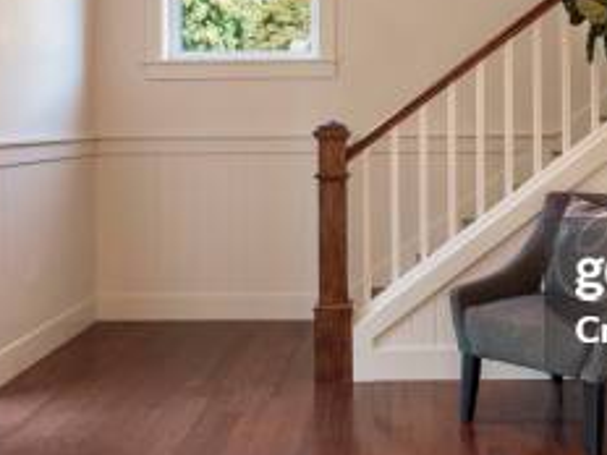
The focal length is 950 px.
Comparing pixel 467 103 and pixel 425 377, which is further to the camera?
pixel 467 103

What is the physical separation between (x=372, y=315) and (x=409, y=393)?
375mm

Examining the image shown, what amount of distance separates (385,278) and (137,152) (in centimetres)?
163

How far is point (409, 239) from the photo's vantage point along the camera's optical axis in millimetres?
5260

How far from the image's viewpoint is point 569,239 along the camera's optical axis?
3.59 m

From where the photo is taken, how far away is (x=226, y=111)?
558cm

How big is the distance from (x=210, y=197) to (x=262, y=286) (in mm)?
602

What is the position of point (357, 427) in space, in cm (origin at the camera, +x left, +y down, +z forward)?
(-22, 76, 375)

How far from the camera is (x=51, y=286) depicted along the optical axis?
5.06 m

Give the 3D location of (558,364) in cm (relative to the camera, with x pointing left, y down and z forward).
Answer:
(-92, 49, 342)

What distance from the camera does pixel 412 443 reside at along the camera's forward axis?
356 centimetres

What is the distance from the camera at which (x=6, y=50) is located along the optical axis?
4309mm

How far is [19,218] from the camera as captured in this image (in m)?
4.58

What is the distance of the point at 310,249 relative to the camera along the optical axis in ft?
18.4

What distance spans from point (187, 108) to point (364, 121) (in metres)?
1.05

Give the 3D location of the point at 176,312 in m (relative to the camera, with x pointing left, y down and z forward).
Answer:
(0.72, 0.48, 5.72)

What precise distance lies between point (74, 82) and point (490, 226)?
8.19 ft

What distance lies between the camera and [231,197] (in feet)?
18.5

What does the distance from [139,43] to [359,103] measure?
4.37 ft
